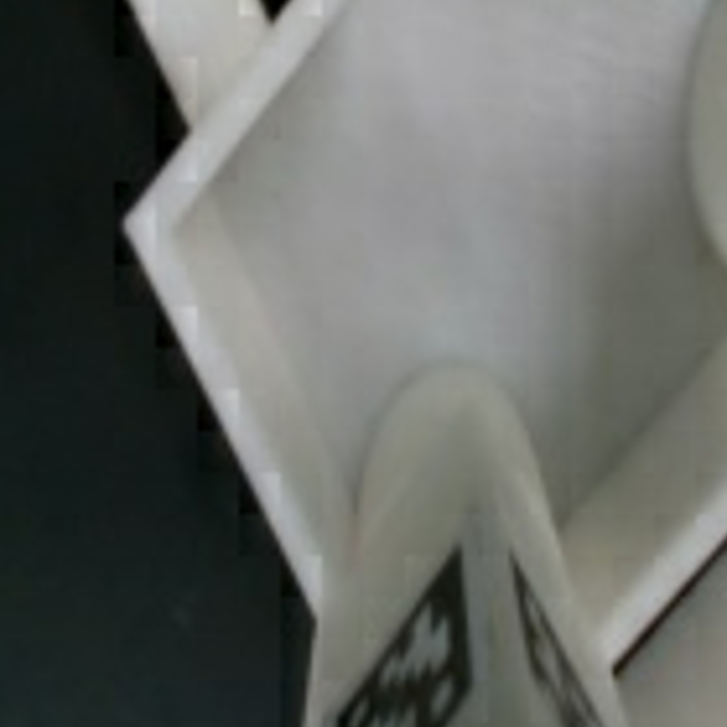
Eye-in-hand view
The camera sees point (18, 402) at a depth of 150 millimetres.
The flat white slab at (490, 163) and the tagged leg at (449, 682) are 70 millimetres apart.
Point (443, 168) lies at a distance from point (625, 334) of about 37 millimetres.
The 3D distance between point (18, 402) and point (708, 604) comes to 126 millimetres.
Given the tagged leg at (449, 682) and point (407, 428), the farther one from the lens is point (407, 428).
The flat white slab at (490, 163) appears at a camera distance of 141 millimetres.
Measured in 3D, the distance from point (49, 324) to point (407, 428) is 62 millimetres.
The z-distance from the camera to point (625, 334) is 144 millimetres.
